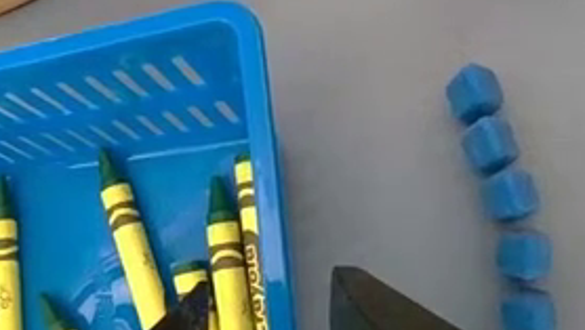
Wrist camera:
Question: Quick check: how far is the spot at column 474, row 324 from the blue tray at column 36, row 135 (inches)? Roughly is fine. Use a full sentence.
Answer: Measured in 3D, the distance from the spot at column 474, row 324 to the blue tray at column 36, row 135 is 5 in.

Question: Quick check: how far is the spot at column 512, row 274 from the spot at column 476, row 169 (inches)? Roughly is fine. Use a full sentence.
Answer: Measured in 3D, the distance from the spot at column 512, row 274 to the spot at column 476, row 169 is 1 in.

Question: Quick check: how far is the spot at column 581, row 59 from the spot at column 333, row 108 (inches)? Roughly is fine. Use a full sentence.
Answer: Measured in 3D, the distance from the spot at column 581, row 59 to the spot at column 333, row 108 is 2 in.

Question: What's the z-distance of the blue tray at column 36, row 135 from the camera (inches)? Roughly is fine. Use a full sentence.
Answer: Measured from the camera, the blue tray at column 36, row 135 is 7 in away.

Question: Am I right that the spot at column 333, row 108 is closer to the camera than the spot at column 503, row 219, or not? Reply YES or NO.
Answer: NO

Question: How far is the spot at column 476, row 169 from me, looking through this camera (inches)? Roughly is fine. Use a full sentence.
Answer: The range from the camera to the spot at column 476, row 169 is 7 in.

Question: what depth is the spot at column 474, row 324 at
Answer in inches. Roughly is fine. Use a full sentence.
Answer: Relative to the camera, the spot at column 474, row 324 sits at a depth of 7 in.

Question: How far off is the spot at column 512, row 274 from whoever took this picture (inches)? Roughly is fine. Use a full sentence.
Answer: Relative to the camera, the spot at column 512, row 274 sits at a depth of 6 in.

